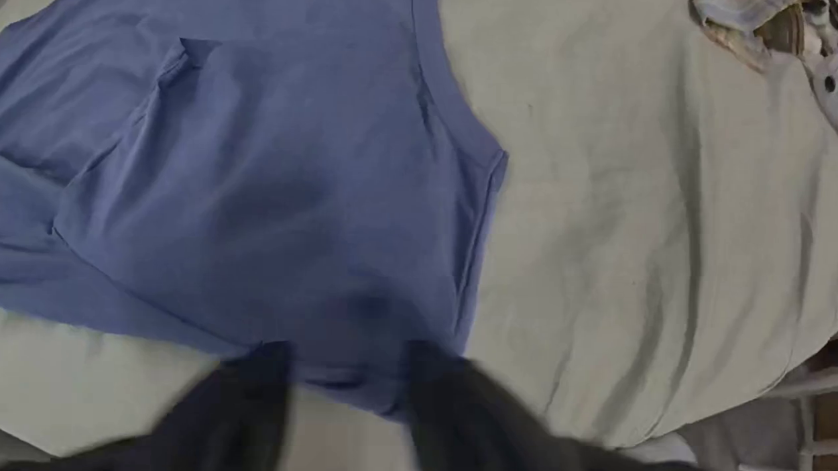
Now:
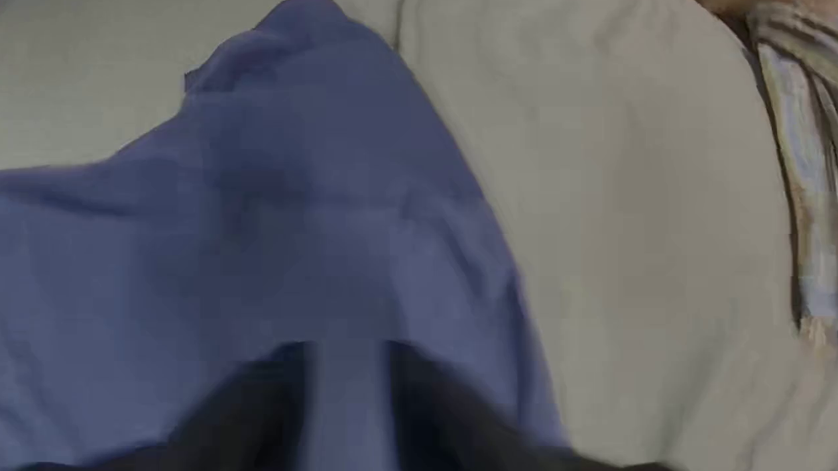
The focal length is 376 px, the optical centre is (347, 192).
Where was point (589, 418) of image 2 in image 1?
[496, 22]
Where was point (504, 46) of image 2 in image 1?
out of view
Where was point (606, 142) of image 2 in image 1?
out of view
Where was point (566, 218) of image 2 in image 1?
out of view
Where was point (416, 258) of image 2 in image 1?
out of view
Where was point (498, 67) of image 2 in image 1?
out of view
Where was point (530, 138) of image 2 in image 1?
out of view
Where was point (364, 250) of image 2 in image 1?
out of view
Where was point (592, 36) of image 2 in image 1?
out of view
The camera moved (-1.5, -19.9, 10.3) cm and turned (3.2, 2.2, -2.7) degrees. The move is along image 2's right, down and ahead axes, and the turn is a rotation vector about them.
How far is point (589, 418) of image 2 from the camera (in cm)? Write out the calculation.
In image 1: (496, 22)
Lens distortion: too large to triangulate
Estimated depth ≈ 12.9 cm
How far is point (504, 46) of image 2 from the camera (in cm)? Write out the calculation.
In image 1: out of view, so can't triangulate
Estimated depth ≈ 25.0 cm
